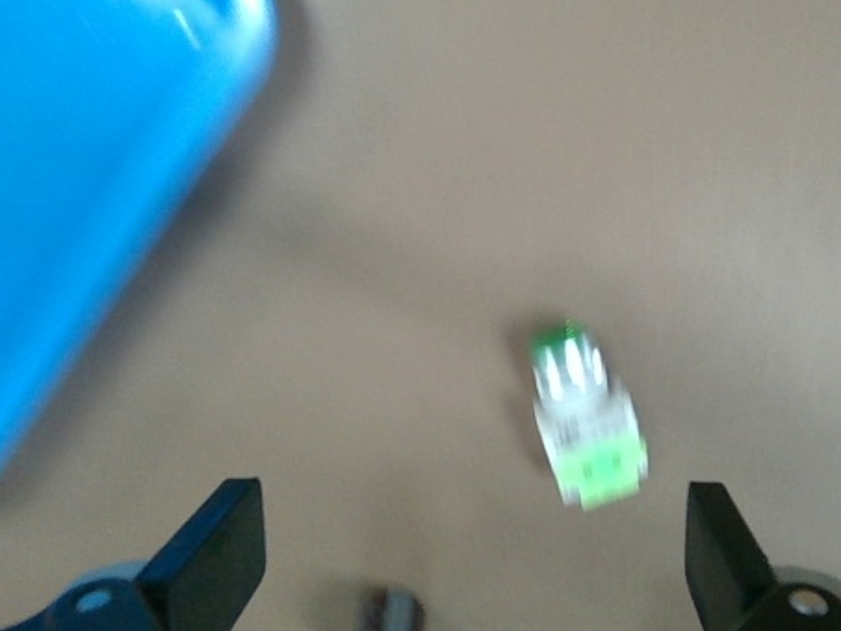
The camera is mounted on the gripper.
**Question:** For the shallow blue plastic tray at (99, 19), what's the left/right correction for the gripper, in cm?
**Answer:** left 14.8

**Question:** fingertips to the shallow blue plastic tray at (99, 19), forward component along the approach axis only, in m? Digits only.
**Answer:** 0.116

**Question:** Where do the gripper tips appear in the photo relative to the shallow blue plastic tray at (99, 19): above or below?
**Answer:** below

